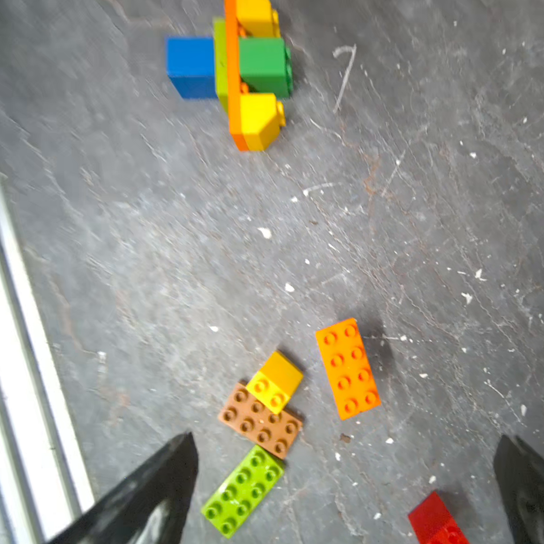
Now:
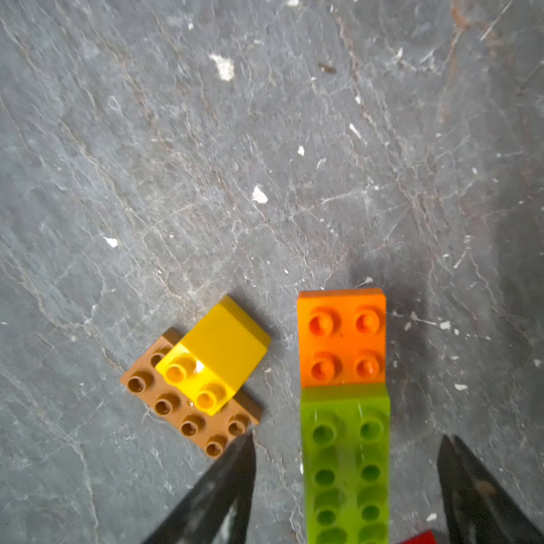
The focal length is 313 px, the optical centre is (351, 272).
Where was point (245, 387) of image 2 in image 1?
[291, 404]
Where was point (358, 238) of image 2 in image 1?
[344, 299]
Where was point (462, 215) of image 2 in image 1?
[395, 275]
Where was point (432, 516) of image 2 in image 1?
[433, 479]
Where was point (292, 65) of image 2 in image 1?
[297, 225]
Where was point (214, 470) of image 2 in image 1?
on the gripper
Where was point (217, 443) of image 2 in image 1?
[281, 444]
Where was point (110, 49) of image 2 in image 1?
[213, 236]
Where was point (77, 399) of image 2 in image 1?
[193, 432]
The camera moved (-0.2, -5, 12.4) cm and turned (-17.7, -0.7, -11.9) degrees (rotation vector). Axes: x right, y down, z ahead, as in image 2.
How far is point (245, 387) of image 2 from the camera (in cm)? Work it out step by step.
In image 1: (291, 404)
Lens distortion: small, but non-square pixels can throw off triangulation
Depth ≈ 16.5 cm
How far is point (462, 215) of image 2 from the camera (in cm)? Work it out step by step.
In image 1: (395, 275)
Lens distortion: small
Corrected for the turn = (395, 275) rotated by (17.7, 0.7, 11.9) degrees = (410, 186)
Disparity in x = 410 - 462 = -52 px
Pixels from centre = 410 - 351 = 59 px
Depth = (focal length · move right - pixels from centre · move ahead) / disparity = (313 · (-0.2) - 59 · 12.4) / (-52) = (-62.6 - 731.6) / (-52) = -794.2 / (-52) = 15.3 cm
